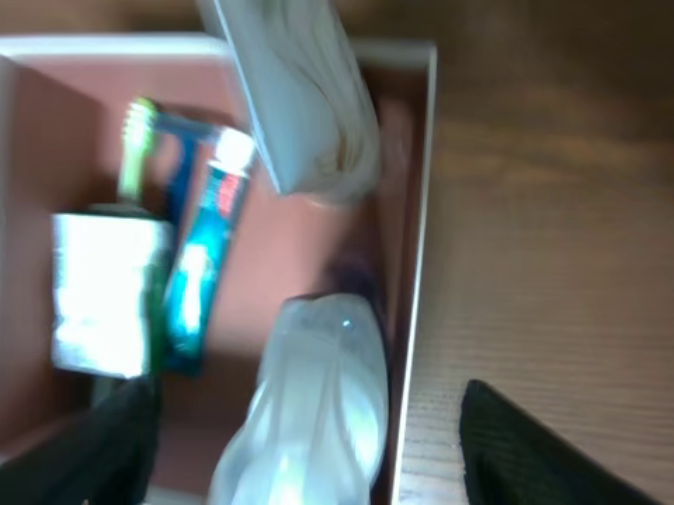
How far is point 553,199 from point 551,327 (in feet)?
0.23

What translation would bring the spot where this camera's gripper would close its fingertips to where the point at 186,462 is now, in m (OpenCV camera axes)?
(-0.069, 0.071, 0.129)

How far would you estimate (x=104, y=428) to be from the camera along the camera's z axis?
69 millimetres

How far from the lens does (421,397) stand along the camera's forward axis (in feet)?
0.85

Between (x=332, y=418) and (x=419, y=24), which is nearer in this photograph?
(x=332, y=418)

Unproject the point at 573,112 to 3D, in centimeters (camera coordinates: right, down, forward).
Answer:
(12.5, -7.4, 24.9)

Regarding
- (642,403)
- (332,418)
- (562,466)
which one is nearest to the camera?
(562,466)

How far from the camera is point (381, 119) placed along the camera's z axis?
0.835 feet

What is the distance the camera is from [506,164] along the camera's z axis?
25.2cm

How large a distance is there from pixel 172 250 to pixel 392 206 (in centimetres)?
12.5

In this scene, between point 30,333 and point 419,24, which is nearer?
point 30,333

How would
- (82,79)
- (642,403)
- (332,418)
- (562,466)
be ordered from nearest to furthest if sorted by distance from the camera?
(562,466) < (332,418) < (82,79) < (642,403)

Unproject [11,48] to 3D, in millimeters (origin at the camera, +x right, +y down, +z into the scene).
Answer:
(-137, -86, 182)

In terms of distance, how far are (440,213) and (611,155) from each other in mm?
93

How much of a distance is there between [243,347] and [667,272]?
23.1 cm

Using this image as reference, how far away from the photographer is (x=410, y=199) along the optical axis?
9.84 inches

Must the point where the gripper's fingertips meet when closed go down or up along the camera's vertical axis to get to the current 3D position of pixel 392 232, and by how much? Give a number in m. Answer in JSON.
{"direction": "up", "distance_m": 0.046}

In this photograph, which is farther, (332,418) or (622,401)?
(622,401)

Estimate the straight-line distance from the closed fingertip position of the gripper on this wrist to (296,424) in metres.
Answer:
0.04

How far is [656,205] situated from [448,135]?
0.11 metres

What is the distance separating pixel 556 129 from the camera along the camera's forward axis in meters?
0.25

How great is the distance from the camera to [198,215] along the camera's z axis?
0.804 ft

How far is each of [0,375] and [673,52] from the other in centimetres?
36.9

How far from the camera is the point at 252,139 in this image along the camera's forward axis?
0.25 m

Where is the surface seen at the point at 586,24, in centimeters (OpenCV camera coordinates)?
(13.1, -12.1, 24.7)

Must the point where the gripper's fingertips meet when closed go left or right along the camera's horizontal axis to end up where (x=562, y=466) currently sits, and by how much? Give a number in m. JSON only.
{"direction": "right", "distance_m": 0.037}

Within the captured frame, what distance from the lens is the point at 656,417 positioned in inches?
9.78
